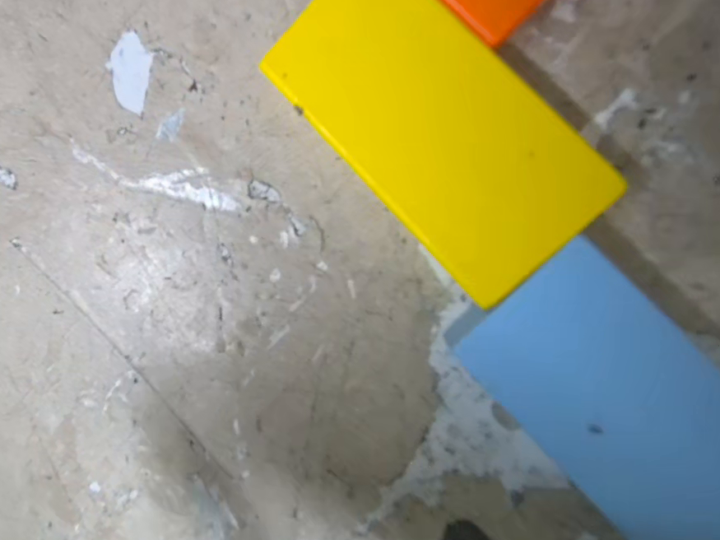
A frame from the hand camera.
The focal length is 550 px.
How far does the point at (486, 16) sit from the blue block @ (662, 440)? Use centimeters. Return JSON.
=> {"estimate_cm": 7.2}
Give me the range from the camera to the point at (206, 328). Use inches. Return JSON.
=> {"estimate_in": 5.0}
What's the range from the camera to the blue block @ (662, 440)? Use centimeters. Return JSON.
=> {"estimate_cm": 11.0}
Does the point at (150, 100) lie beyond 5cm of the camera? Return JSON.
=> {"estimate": true}
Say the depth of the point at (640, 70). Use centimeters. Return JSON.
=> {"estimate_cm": 11.8}
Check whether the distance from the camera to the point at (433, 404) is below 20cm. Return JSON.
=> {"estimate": true}
